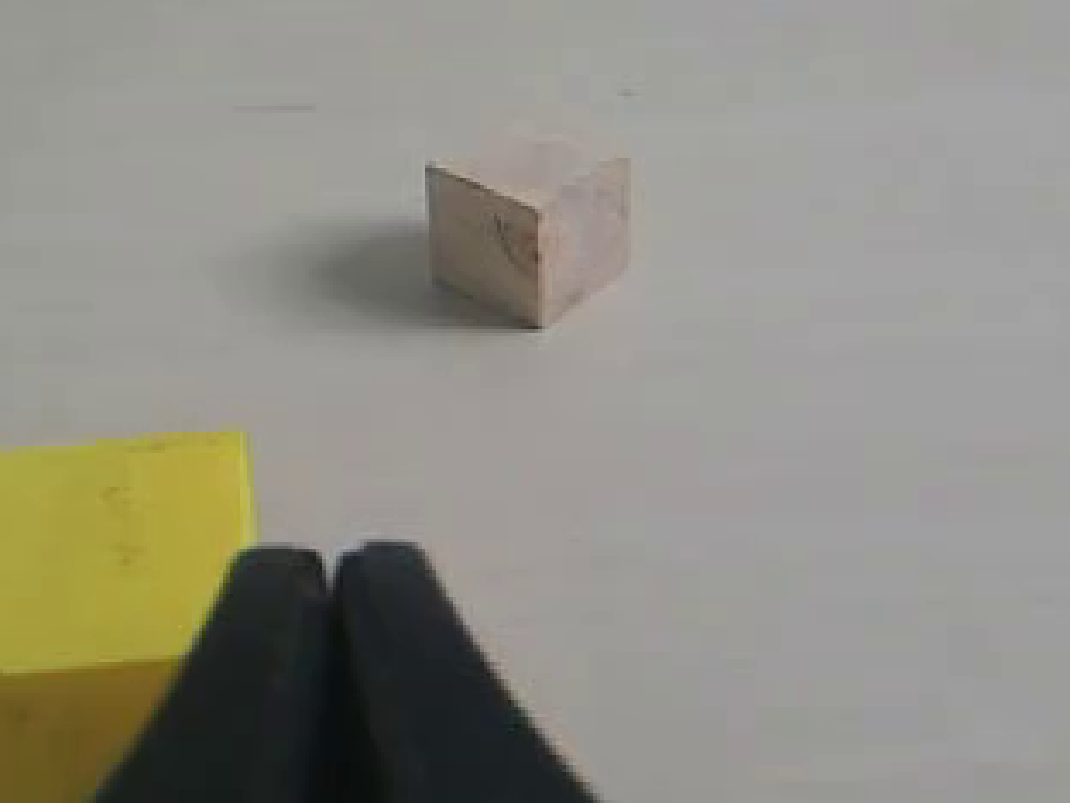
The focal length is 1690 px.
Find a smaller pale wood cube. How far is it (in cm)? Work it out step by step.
Position in the image: (526, 214)
Edge pixels: (430, 231), (629, 231)
Size in the image = 629 - 430 = 199 px
Real size ≈ 5.5 cm
Distance = focal length × real size / size in the image = 1690 × 5.5 / 199 = 46.7 cm
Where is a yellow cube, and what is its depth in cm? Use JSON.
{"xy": [84, 557], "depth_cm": 31.0}
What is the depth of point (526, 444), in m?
0.418
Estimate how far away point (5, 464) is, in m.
0.336
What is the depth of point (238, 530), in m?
0.312
